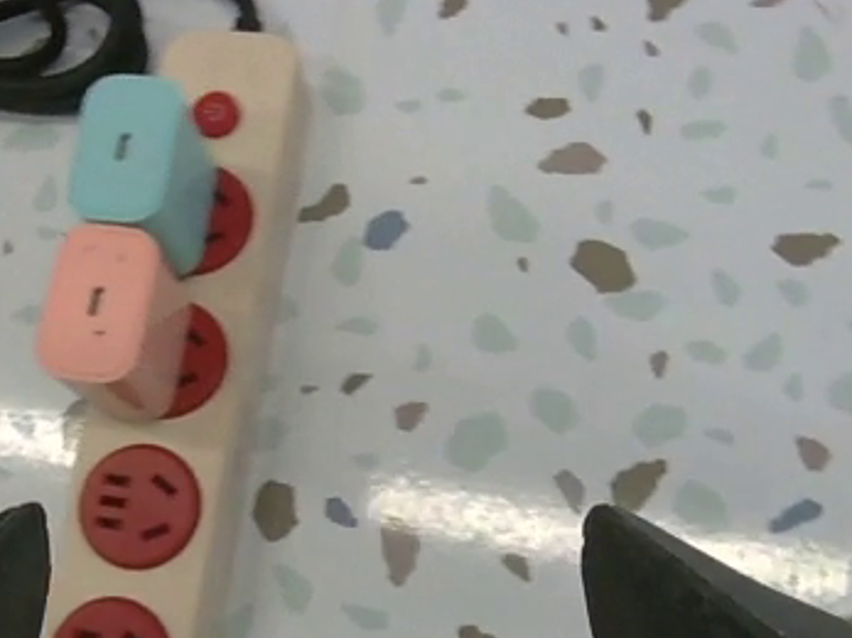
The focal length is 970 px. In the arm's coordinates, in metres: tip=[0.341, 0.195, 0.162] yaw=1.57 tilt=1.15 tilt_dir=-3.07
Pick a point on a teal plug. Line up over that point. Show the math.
Teal plug: pixel (141, 160)
Going straight down, the gripper lands at: (390, 604)
Offset right in the image ≈ -0.058 m
Offset up in the image ≈ 0.109 m
Image right, in the arm's axes = (cos(yaw), sin(yaw)) = (cos(1.57), sin(1.57)) = (0.001, 1.000)
Image up, in the arm's axes = (-sin(yaw), cos(yaw)) = (-1.000, 0.001)
Move = offset right · image right + offset up · image up = -0.058 · (0.001, 1.000) + 0.109 · (-1.000, 0.001) = (-0.109, -0.058) m
Goal = tip + move = (0.341, 0.195) + (-0.109, -0.058) = (0.232, 0.137) m
Length of the move = √((-0.109)² + (-0.058)²) = 0.123 m
Lined up to begin with (within 0.02 m)? 0.123 ≥ 0.02, so no
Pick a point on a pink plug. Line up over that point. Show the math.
Pink plug: pixel (114, 315)
Going straight down, the gripper lands at: (390, 604)
Offset right in the image ≈ -0.063 m
Offset up in the image ≈ 0.067 m
Image right, in the arm's axes = (cos(yaw), sin(yaw)) = (cos(1.57), sin(1.57)) = (0.001, 1.000)
Image up, in the arm's axes = (-sin(yaw), cos(yaw)) = (-1.000, 0.001)
Move = offset right · image right + offset up · image up = -0.063 · (0.001, 1.000) + 0.067 · (-1.000, 0.001) = (-0.067, -0.063) m
Goal = tip + move = (0.341, 0.195) + (-0.067, -0.063) = (0.274, 0.132) m
Length of the move = √((-0.067)² + (-0.063)²) = 0.092 m
Lined up to begin with (within 0.02 m)? 0.092 ≥ 0.02, so no
